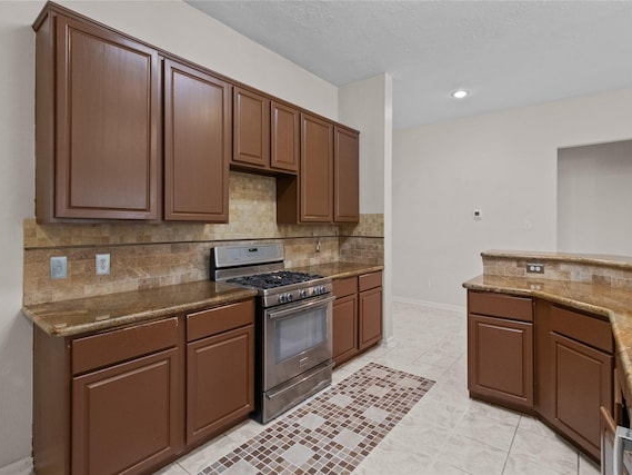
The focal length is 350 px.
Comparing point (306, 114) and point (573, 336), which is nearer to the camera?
point (573, 336)

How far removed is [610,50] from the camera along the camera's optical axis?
10.4ft

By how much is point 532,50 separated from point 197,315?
142 inches

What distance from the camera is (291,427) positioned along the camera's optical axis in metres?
2.28

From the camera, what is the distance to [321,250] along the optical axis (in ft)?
12.8

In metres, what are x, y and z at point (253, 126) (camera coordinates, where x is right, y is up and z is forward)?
(-0.48, 0.86, 2.69)

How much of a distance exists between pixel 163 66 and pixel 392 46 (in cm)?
202

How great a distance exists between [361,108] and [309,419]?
3.13m

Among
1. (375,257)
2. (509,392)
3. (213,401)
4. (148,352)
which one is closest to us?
(148,352)

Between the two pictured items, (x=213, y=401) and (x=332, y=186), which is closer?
(x=213, y=401)

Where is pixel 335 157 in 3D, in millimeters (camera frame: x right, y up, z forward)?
(201, 812, 3551)

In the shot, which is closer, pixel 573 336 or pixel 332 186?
pixel 573 336

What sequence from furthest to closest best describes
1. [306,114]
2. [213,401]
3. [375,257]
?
[375,257]
[306,114]
[213,401]

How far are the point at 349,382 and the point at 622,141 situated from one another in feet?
15.1

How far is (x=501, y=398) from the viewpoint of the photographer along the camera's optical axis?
250 cm

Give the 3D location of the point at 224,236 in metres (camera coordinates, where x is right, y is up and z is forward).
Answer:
(-0.75, 0.01, 2.88)

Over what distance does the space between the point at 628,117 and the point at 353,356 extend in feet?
13.5

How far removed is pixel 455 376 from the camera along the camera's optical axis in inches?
120

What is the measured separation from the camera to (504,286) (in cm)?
247

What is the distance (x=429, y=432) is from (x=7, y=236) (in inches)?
105

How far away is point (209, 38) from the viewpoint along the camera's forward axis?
2719 millimetres

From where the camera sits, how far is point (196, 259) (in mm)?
2645

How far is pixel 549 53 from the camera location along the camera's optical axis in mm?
3258
